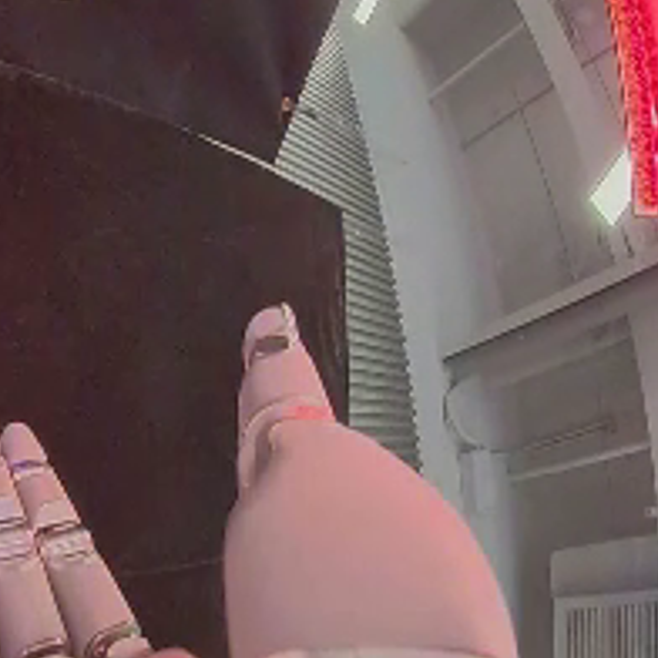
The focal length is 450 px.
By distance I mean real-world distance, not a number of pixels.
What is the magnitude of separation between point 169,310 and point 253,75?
52.3 cm

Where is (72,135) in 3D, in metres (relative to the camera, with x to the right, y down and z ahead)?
(-0.479, -0.322, 0.765)

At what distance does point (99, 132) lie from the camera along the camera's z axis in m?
0.817

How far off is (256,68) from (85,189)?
497mm

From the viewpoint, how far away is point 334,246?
1388 millimetres

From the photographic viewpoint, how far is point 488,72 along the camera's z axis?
9.109 feet

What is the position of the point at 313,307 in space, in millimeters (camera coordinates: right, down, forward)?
(-41, -47, 1260)

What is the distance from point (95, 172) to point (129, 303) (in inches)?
8.92

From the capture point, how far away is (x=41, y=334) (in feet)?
2.155

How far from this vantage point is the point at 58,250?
0.708 m

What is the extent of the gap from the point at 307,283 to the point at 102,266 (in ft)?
1.970

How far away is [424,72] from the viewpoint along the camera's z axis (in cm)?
300.7

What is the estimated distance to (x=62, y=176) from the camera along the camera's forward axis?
0.736m

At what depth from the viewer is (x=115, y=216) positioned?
816mm

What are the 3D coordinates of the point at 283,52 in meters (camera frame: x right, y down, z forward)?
(-0.079, -0.543, 1.060)

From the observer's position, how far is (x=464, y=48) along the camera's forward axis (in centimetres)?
281.9
